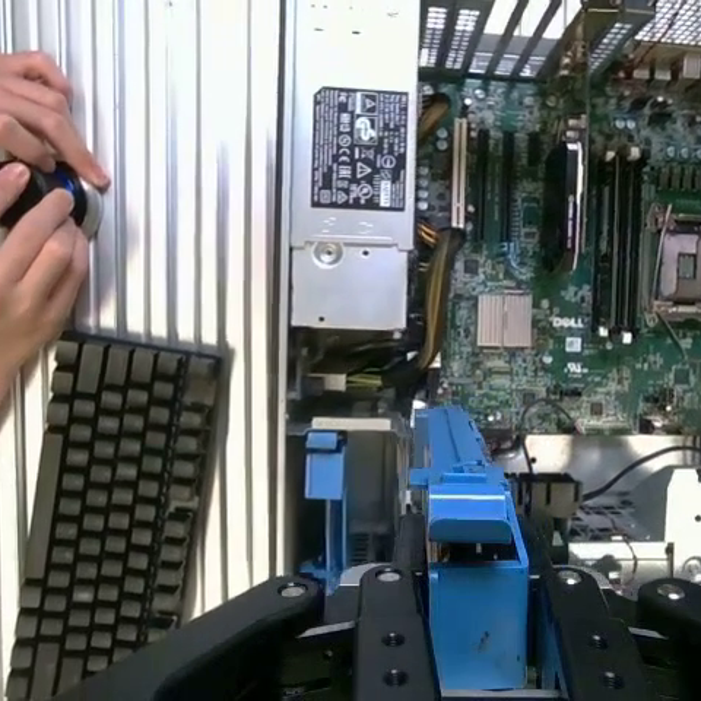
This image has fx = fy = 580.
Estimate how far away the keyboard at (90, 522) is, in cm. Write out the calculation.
Real span ≈ 11.9 cm
Edge pixels: (32, 514), (188, 538)
Span in pixels = √((188 - 32)² + (538 - 514)²) = 158 px
Depth = focal length · real span / span in pixels = 580 · 11.9 / 158 = 43.7 cm
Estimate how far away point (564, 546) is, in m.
0.401
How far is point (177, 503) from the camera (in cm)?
45.5
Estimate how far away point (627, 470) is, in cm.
45.9
